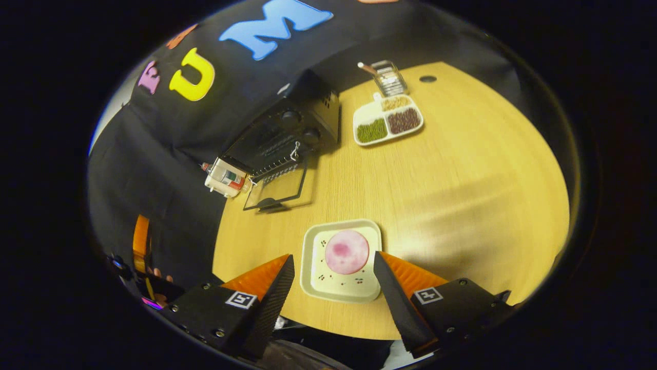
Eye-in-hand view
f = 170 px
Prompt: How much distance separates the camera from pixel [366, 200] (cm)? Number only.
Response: 27.7

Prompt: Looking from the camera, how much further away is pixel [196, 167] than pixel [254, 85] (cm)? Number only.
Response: 31.4

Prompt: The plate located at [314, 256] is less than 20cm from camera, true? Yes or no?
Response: no

